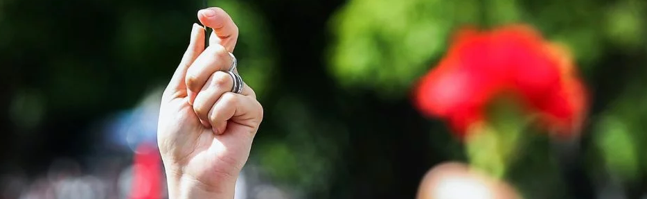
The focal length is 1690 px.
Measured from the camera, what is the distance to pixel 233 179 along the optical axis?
2.83m

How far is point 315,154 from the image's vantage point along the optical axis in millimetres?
32987

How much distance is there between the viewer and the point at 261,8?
23918mm

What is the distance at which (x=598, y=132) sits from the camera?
29.0m

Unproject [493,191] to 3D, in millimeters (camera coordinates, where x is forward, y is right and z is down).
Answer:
(3391, 337, 183)

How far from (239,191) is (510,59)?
764 centimetres

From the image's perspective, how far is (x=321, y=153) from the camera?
32589 millimetres

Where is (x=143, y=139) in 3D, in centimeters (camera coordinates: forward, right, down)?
(1815, -195, 43)

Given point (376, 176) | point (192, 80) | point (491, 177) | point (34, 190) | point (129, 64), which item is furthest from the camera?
point (376, 176)

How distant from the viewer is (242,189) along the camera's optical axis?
37.1ft

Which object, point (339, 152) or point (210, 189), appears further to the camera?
point (339, 152)

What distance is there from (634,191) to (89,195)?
11.3 metres

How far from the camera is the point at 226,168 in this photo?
9.22ft

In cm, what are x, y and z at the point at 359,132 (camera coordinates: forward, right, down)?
(3026, 65, 59)

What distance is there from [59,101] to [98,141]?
9.51m

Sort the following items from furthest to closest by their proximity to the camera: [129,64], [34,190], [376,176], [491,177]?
[376,176], [34,190], [129,64], [491,177]

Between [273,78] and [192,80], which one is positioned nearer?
[192,80]

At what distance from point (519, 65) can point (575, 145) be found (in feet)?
86.8

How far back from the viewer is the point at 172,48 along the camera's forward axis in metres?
22.2

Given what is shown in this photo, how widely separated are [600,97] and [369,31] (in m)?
9.36

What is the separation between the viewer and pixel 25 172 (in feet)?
103

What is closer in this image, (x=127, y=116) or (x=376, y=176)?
(x=127, y=116)

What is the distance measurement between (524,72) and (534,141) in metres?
0.65
